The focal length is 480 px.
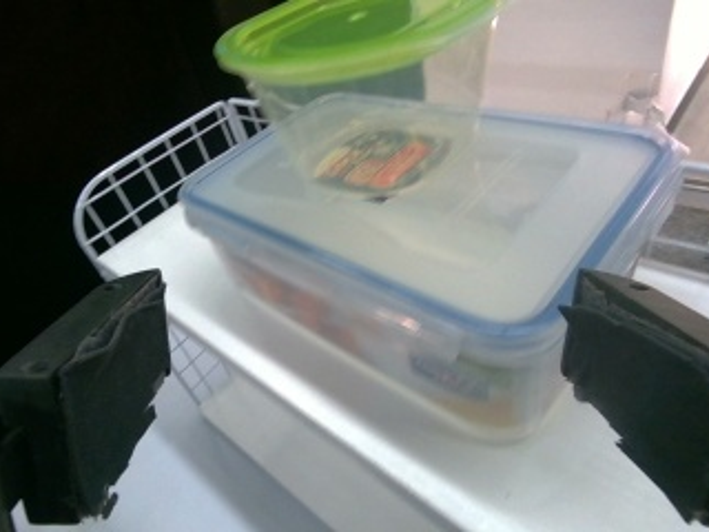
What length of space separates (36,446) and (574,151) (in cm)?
19.6

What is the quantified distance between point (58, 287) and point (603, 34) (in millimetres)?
1789

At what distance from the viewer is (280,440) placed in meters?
0.412

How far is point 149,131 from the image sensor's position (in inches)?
49.02

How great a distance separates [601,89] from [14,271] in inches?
71.78

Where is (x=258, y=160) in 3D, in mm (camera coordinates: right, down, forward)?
(-49, -53, 240)

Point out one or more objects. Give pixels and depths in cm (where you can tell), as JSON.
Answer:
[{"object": "green lid", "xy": [355, 34]}, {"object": "blue-rimmed lid", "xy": [433, 267], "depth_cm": 16.2}, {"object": "white wire rack", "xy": [131, 189]}]

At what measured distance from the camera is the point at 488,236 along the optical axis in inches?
6.54

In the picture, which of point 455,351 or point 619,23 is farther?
point 619,23

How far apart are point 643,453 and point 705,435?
1.3cm

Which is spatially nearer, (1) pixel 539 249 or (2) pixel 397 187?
(1) pixel 539 249

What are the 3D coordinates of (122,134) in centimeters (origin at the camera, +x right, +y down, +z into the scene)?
(-59.1, -33.7, 119.1)

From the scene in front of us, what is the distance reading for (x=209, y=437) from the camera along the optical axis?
1.459ft

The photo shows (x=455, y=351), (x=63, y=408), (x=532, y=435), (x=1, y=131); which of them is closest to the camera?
(x=63, y=408)

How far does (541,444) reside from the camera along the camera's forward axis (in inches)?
7.12

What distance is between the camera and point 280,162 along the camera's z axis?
0.233 meters

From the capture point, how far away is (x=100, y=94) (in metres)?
1.118

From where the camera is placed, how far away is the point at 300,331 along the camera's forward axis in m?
0.236
